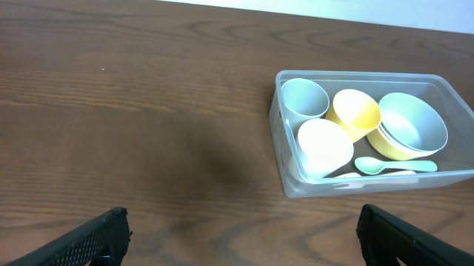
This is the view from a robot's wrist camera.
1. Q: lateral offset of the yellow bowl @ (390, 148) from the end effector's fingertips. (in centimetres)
right: 24.8
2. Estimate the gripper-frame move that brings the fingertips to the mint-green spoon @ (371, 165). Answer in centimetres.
right: 22.3, then down: 15.3, then forward: 26.7
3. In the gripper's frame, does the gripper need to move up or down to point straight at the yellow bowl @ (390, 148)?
down
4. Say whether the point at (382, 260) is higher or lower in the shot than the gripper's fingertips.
lower
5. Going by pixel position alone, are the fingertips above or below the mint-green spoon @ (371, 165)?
below
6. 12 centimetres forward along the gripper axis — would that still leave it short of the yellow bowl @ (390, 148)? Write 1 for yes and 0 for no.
1
